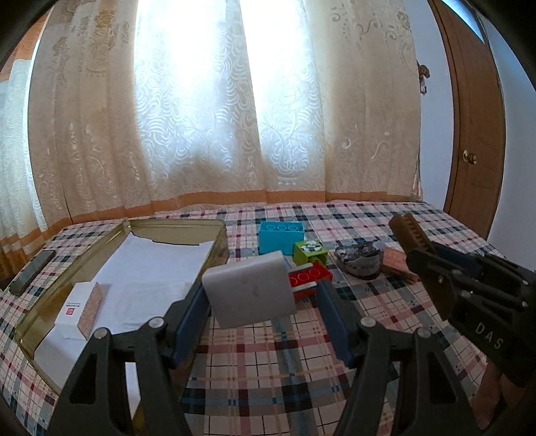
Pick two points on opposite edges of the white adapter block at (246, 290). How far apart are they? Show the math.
Real size ≈ 4.6 cm
Endpoints: (208, 299), (290, 281)
Apparent size = sqrt((290 - 208)^2 + (299 - 281)^2) = 84 px
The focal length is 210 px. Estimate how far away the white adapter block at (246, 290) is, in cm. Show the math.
Depth = focal length * real size / apparent size = 210 * 4.6 / 84 = 11.5 cm
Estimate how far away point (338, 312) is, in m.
0.083
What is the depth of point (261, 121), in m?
0.394
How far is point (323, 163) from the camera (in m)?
0.447
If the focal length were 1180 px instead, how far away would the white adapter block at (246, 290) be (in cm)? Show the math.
Depth = focal length * real size / apparent size = 1180 * 4.6 / 84 = 64.6 cm
